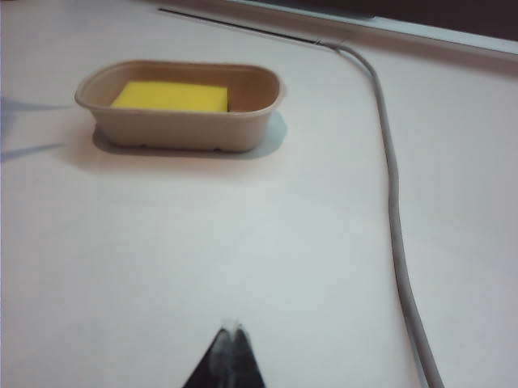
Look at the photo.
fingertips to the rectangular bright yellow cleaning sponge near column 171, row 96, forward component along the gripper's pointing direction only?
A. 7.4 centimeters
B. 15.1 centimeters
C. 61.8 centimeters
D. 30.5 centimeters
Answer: D
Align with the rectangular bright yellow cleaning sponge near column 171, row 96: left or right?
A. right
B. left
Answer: B
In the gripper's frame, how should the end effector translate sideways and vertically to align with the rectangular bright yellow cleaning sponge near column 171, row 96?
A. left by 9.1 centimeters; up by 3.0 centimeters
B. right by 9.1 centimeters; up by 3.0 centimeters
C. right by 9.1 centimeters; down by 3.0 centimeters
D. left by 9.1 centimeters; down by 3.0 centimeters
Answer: D
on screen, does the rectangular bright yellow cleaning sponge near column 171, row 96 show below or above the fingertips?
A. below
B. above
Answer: B
